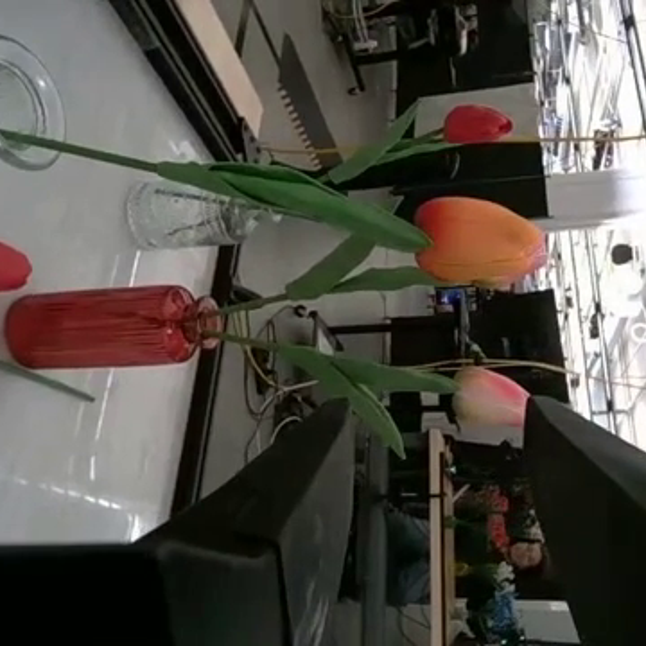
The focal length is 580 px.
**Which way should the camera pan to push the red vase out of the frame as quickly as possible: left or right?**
Right.

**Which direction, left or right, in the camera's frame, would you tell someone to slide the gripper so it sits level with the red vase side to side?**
Left.

